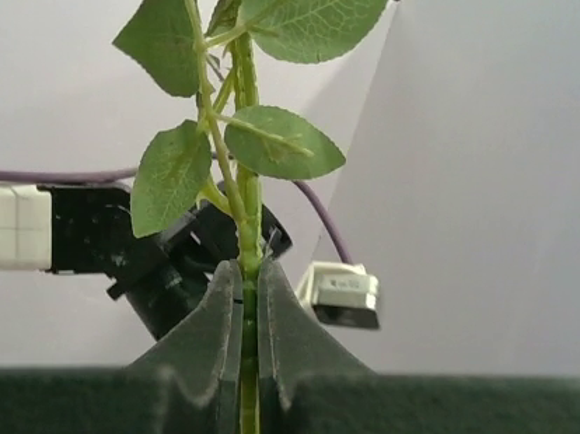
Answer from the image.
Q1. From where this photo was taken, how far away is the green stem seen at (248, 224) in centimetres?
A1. 13.5

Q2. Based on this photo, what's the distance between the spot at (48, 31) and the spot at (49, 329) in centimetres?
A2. 39.9

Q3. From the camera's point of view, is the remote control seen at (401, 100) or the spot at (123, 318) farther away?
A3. Not found.

